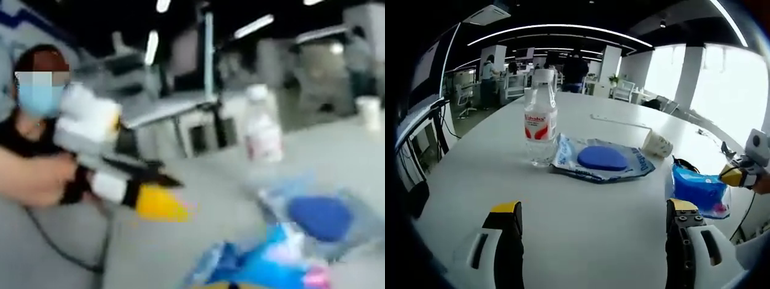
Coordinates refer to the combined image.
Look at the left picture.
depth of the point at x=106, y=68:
4.523 m
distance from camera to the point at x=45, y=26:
3.118 m
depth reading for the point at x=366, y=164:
0.429 m
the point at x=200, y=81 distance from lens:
0.753 m
